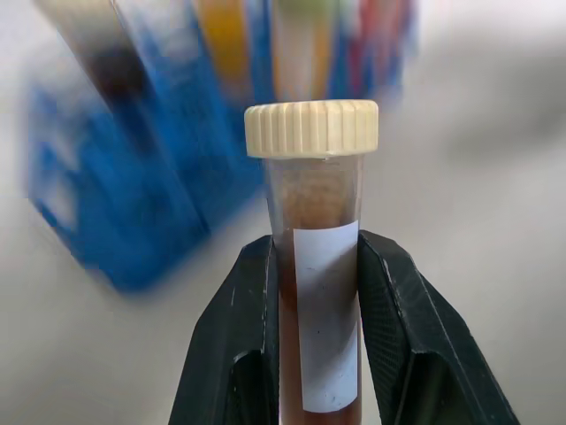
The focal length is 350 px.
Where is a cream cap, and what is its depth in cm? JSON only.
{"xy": [321, 128], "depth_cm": 7.5}
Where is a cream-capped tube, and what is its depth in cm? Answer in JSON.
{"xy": [311, 143], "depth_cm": 7.5}
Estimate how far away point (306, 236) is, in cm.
8.2
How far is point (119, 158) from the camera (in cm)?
17.7
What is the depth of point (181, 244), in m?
0.187
